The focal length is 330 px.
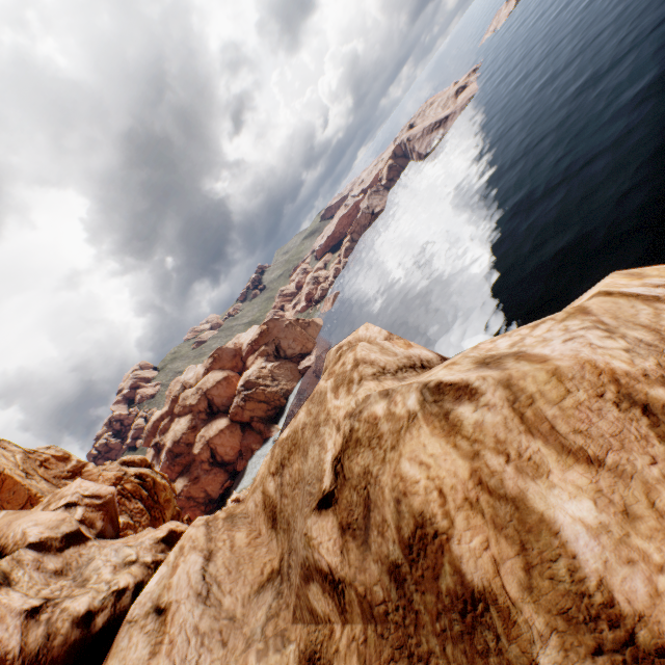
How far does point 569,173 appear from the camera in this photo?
167 feet

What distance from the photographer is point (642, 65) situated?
1991 inches

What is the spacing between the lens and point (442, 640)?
1.91m

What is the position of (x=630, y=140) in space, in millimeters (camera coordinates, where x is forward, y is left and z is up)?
(43938, -39338, 25333)

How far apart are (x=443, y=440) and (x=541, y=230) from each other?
57.7 meters

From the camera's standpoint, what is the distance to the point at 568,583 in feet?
4.97

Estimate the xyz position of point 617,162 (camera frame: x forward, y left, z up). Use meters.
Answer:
(43.62, -37.42, 22.29)

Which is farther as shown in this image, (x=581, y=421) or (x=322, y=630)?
(x=322, y=630)

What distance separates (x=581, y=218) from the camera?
43469 mm

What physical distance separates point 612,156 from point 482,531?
62245 mm

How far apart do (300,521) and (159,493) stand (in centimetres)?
5052

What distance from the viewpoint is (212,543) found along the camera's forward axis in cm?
465

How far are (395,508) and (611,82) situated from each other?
8179cm

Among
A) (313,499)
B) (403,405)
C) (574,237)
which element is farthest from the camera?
(574,237)

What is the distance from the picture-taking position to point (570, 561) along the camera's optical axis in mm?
1530

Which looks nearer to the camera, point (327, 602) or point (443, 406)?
point (443, 406)

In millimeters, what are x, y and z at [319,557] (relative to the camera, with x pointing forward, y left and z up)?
(2951, 115, -1997)

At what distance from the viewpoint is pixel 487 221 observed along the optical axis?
63969 millimetres

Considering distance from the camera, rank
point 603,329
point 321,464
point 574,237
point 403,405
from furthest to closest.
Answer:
1. point 574,237
2. point 321,464
3. point 403,405
4. point 603,329

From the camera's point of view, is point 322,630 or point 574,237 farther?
point 574,237

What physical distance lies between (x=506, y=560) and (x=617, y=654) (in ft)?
1.54

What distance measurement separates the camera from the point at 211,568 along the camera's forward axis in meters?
4.24

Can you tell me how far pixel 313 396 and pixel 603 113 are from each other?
2867 inches
